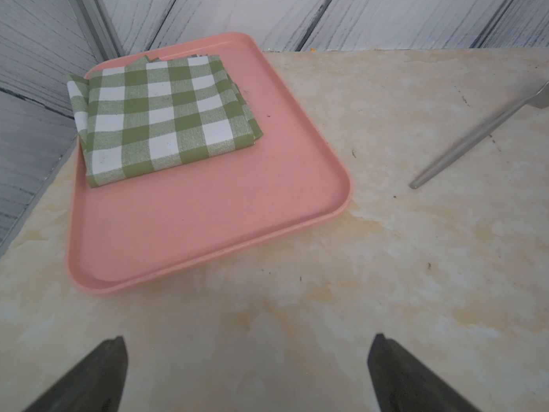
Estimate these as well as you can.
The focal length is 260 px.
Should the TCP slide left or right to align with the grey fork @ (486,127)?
Right.

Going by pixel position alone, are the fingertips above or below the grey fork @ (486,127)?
Below.

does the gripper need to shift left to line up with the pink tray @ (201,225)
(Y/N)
Y.

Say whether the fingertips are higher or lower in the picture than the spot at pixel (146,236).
Lower.

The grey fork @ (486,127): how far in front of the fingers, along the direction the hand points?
0.18 m.

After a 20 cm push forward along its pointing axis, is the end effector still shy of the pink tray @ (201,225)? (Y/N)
N.

